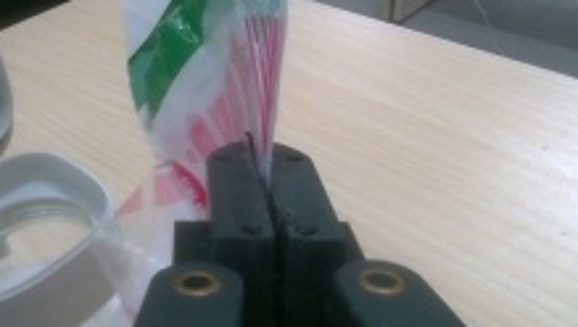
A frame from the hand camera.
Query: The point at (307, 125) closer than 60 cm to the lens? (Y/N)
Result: Y
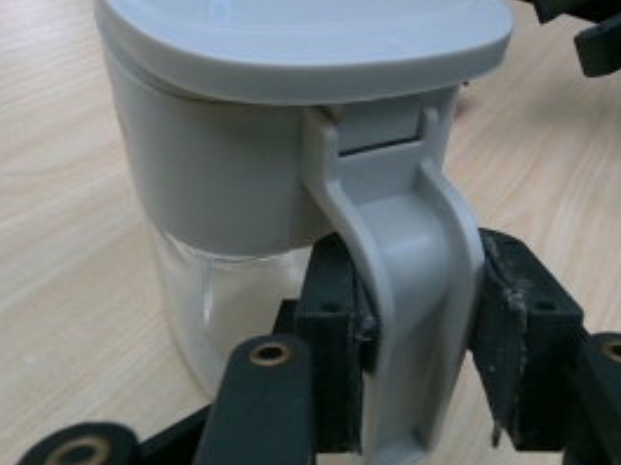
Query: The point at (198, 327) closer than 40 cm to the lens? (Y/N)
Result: Y
